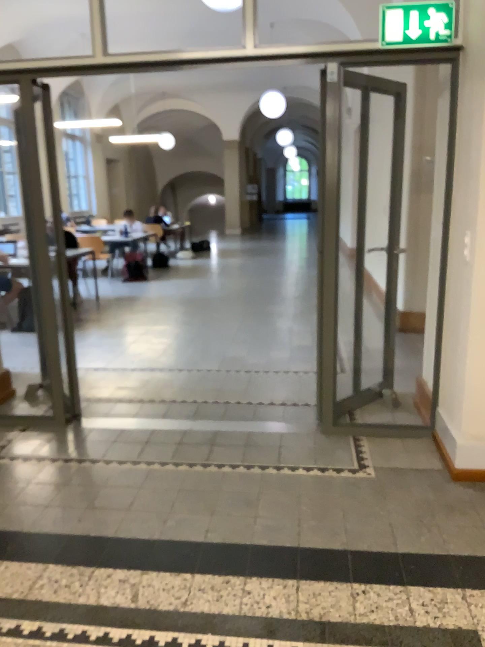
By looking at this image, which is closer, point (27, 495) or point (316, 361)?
point (27, 495)

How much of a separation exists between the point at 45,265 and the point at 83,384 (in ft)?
4.00

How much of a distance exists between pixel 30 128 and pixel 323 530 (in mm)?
2705

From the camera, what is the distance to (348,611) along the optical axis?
6.30 ft

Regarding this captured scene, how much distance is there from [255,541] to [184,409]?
1.55 m

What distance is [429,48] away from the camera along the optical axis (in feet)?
9.12

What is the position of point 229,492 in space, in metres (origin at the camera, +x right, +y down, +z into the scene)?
(-0.06, 0.88, 2.71)

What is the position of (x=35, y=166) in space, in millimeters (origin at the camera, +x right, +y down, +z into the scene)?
(-1222, -886, 3209)

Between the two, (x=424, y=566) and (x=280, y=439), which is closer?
(x=424, y=566)

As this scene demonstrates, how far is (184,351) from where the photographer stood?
497 cm

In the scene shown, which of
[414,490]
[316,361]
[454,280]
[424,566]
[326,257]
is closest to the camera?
[424,566]

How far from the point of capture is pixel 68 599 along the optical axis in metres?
2.01

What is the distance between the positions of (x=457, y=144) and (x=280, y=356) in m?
2.45

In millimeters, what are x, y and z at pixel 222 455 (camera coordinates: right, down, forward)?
(-110, 796, 3111)

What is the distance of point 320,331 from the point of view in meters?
3.29

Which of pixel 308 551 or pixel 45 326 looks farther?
pixel 45 326

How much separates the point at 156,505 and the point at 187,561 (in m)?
0.46

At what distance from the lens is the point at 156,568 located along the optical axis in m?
2.15

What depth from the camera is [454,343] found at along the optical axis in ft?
9.30

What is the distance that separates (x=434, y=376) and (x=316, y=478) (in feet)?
3.30

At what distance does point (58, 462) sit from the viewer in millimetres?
3041

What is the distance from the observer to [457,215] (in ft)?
9.37

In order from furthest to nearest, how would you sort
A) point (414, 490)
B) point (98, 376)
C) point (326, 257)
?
point (98, 376) → point (326, 257) → point (414, 490)
